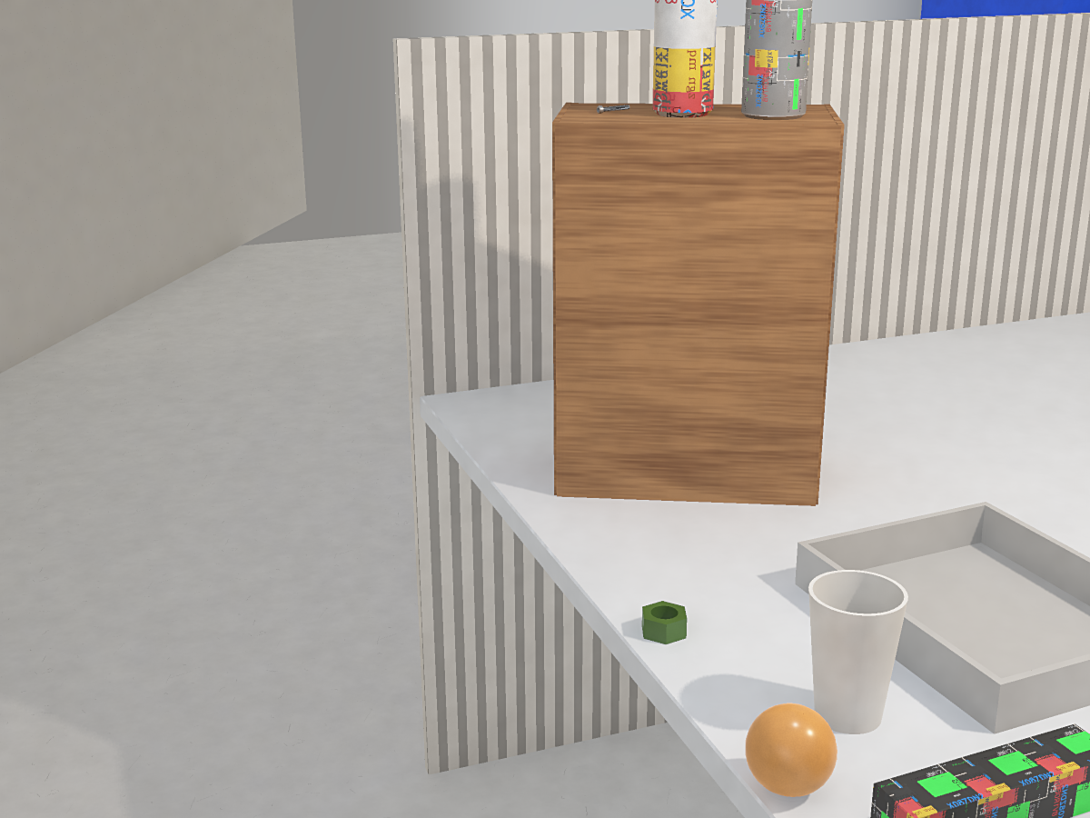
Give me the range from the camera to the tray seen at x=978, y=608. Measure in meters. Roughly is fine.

~1.2 m.

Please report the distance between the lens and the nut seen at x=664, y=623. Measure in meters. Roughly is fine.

~1.2 m.

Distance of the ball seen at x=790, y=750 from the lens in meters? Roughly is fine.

~1.0 m.

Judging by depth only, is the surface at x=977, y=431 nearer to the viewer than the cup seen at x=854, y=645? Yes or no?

No.

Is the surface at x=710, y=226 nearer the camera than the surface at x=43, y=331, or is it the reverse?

The surface at x=710, y=226.

